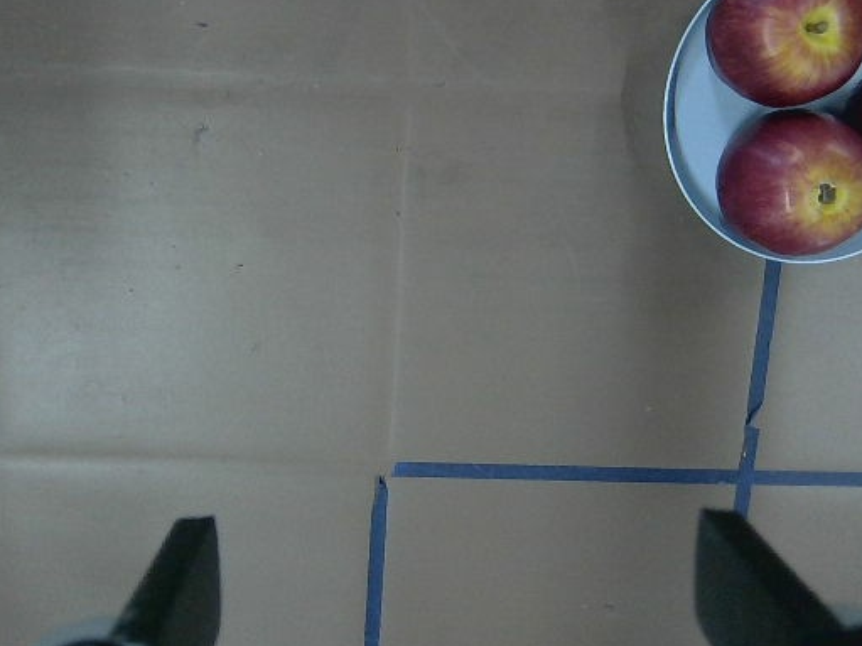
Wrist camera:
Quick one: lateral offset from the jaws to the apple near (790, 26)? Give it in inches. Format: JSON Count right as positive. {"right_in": 7.3}
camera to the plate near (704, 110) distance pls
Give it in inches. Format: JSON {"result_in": 18.1}
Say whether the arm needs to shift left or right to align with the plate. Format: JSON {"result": "right"}
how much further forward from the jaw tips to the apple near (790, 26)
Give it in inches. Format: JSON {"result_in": 9.6}
